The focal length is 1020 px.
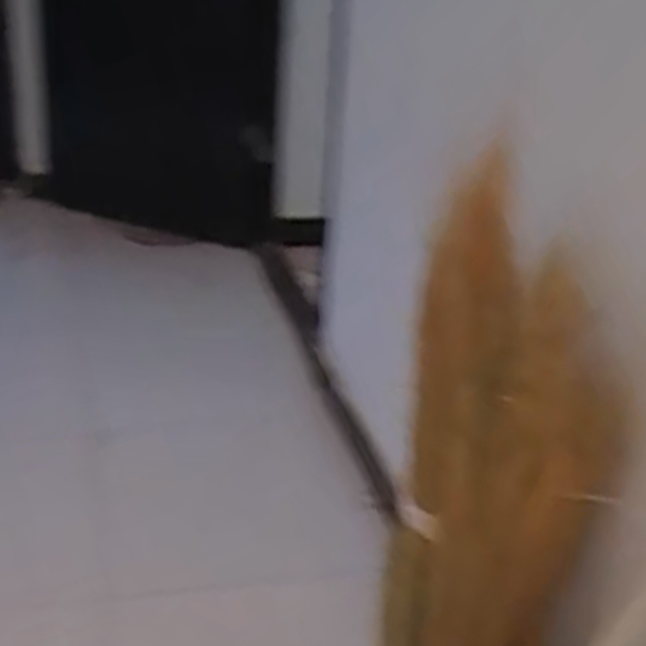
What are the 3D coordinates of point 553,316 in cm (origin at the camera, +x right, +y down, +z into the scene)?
(26.4, -0.7, 119.0)

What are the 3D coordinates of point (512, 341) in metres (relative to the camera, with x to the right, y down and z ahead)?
(0.222, 0.021, 1.217)

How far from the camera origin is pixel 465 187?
4.969 feet

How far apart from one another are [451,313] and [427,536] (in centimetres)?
29.8

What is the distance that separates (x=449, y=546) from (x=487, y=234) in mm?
408

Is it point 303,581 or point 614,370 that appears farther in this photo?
point 303,581

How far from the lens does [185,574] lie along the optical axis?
186.9cm

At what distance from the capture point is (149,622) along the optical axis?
1849 mm

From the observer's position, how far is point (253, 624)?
1.865 metres

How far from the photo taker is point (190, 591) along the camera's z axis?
1.866m

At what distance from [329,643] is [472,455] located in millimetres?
770

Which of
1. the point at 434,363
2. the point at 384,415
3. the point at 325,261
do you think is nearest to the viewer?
the point at 434,363

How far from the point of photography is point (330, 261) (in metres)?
2.901

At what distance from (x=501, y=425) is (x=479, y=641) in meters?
0.298

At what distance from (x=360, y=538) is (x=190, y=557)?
32.0cm

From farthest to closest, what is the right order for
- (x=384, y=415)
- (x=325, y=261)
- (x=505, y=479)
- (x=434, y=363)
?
(x=325, y=261)
(x=384, y=415)
(x=434, y=363)
(x=505, y=479)

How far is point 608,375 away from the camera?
111.4 centimetres

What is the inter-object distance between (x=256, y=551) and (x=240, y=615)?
4.68 inches

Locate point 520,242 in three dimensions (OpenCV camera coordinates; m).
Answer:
(0.241, -0.098, 1.265)

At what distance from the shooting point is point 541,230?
1243 millimetres

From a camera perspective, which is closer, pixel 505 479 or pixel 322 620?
pixel 505 479

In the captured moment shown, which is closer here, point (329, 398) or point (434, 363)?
point (434, 363)

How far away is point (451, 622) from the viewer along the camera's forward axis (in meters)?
1.318
